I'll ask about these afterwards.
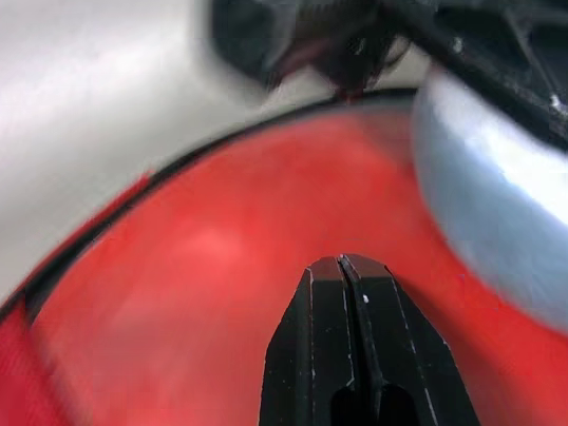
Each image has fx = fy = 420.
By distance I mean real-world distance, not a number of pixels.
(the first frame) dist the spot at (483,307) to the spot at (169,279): 3 in.
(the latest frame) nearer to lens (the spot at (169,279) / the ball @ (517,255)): The ball @ (517,255).
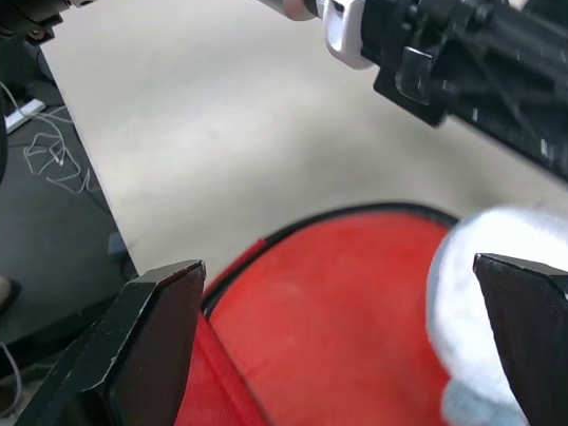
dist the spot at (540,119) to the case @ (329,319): 5 in.
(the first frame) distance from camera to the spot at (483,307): 4 in.
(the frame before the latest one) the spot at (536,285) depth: 3 in.
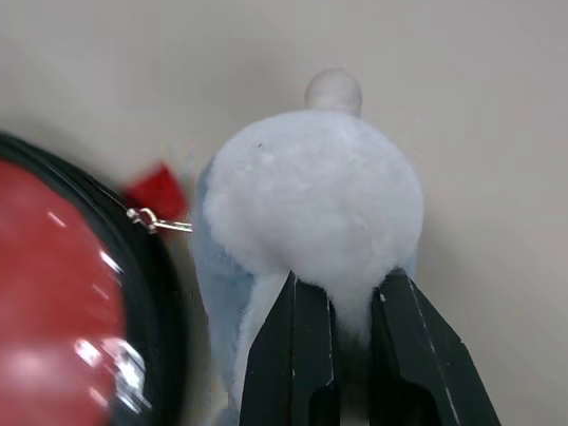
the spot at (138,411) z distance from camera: 5 in.
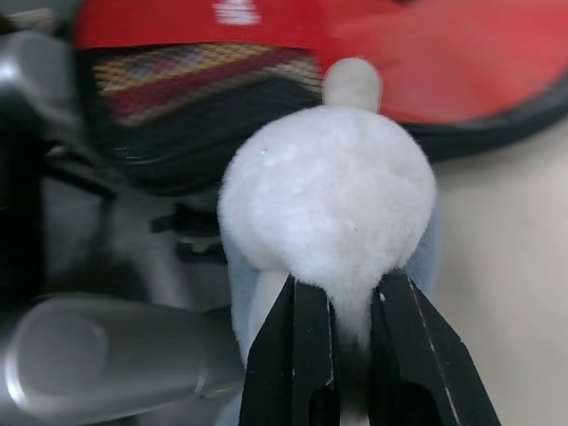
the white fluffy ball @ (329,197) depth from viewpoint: 3 in.
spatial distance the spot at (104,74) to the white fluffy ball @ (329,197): 7 in.
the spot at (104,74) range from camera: 8 in.
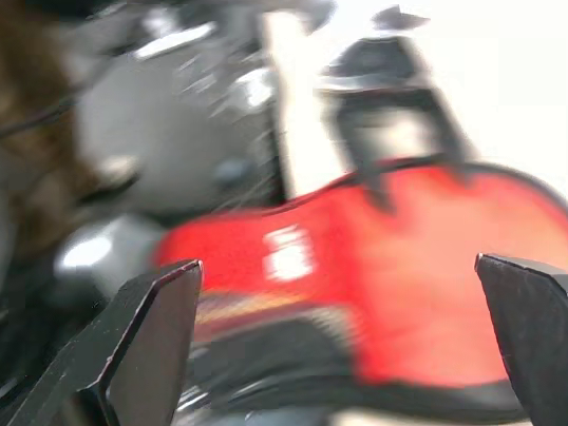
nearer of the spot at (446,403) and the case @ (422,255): The spot at (446,403).
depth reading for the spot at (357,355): 9 in.
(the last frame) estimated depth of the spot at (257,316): 9 in.
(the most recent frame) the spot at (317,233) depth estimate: 10 in.
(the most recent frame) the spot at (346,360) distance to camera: 8 in.
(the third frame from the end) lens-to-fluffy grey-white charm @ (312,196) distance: 3 in.
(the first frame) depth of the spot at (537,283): 3 in.
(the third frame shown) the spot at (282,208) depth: 3 in.
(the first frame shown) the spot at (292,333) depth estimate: 3 in.
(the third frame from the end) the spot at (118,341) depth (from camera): 6 in.
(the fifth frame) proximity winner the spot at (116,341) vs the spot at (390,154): The spot at (116,341).
